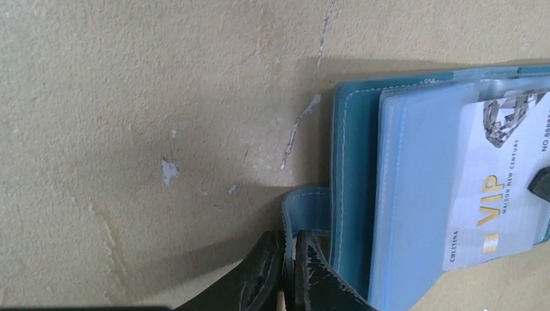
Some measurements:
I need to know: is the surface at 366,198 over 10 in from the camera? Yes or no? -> No
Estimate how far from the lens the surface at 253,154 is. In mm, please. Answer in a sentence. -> Measured from the camera, the surface at 253,154 is 138 mm away.
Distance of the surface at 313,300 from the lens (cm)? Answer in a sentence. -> In camera coordinates, the surface at 313,300 has a depth of 8.0 cm.
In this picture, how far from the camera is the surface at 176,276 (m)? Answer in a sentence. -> The estimated depth of the surface at 176,276 from the camera is 0.142 m.
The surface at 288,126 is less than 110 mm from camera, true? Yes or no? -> No
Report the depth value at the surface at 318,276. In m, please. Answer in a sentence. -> The surface at 318,276 is at a depth of 0.094 m.
